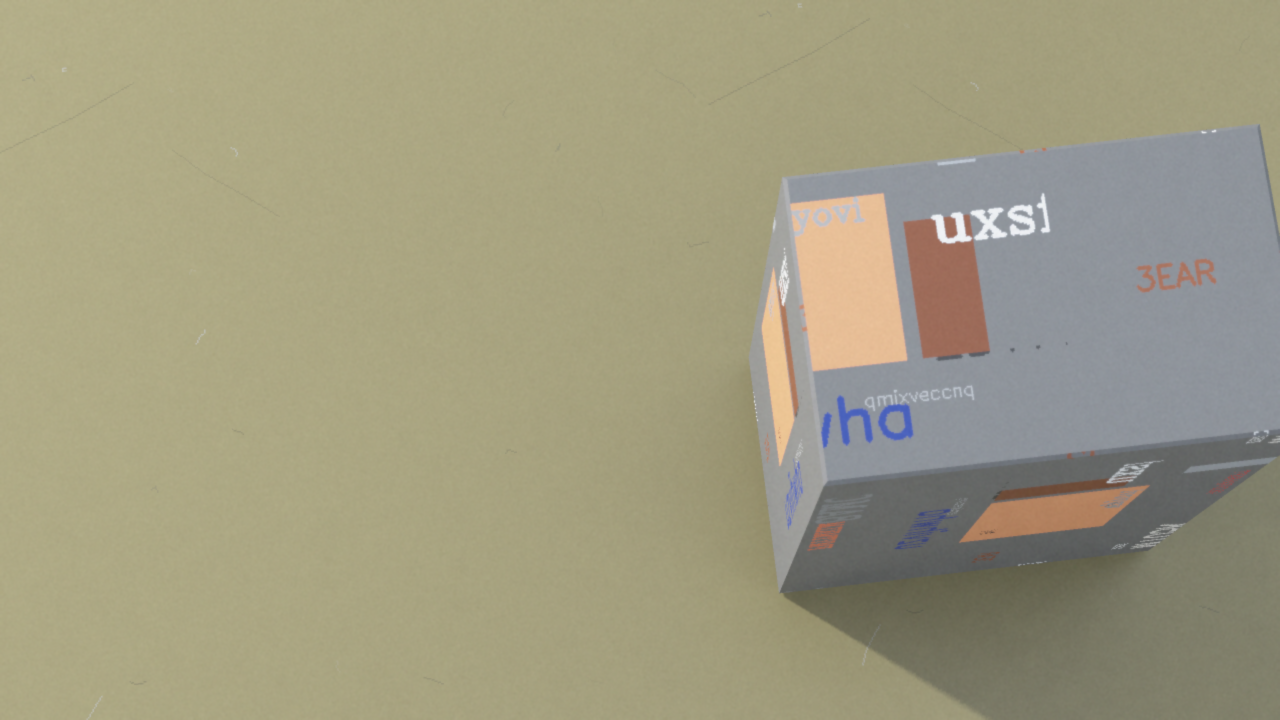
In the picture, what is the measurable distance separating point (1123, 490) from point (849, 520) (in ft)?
0.185

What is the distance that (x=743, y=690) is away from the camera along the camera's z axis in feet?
1.967

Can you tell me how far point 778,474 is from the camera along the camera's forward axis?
1.842 ft

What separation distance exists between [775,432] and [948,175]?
10.7 cm

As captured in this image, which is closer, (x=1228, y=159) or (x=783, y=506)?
(x=1228, y=159)

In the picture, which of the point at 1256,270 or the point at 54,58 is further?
the point at 54,58

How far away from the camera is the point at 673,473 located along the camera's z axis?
2.005ft

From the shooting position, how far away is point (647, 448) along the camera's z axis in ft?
2.010

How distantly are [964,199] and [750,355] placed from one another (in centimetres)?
15.1

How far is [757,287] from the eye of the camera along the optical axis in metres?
0.622

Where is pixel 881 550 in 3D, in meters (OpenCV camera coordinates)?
(0.054, 0.042, 0.549)

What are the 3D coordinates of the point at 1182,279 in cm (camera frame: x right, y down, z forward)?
(10.1, -1.5, 46.1)

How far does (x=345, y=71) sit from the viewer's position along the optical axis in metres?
0.634

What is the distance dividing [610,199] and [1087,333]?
19.4 cm

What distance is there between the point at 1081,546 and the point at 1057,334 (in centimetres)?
13.6

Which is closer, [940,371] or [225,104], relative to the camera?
[940,371]

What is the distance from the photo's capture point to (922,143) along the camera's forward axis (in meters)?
0.630

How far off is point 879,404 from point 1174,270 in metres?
0.061

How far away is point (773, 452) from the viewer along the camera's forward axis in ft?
1.867

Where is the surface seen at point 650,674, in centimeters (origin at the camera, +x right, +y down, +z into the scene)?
(0.3, 7.6, 60.0)

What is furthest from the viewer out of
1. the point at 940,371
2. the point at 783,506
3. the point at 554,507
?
the point at 554,507

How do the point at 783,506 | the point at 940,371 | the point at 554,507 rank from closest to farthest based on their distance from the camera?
the point at 940,371, the point at 783,506, the point at 554,507

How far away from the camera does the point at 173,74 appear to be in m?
0.634
